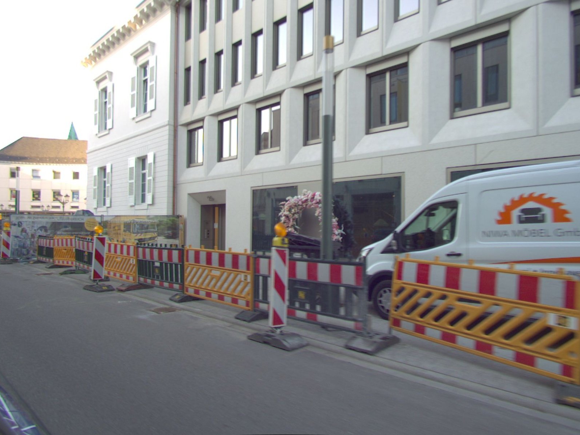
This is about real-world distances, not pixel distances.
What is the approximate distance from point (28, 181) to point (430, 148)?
7163cm

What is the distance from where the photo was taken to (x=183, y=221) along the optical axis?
59.3 ft

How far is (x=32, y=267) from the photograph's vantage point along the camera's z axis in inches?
534

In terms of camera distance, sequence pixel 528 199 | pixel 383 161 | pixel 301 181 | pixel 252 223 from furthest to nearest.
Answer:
pixel 252 223, pixel 301 181, pixel 383 161, pixel 528 199

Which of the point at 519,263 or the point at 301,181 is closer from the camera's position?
the point at 519,263

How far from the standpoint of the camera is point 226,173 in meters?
15.9

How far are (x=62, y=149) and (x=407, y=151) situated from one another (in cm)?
7404

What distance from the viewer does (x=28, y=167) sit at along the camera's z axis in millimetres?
61899

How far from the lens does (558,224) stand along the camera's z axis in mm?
4614

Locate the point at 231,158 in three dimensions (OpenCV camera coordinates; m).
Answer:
(-2.64, -2.55, 16.22)

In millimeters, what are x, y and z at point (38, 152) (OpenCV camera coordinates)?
(-46028, -11581, 65727)

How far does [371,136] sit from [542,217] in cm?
717

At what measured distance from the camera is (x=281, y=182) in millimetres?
13664

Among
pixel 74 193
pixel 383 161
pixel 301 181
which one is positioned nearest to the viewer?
pixel 383 161

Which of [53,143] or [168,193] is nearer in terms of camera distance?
[168,193]

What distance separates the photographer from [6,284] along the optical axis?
30.8 ft

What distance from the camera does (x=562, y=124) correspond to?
8036 mm

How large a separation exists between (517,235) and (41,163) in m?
75.5

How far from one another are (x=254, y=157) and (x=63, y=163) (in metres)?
63.3

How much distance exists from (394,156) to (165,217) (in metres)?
11.7

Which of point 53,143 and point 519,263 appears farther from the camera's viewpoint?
point 53,143

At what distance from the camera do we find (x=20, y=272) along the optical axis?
12.0 metres

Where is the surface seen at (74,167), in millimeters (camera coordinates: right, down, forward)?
(-37948, -8504, 63240)
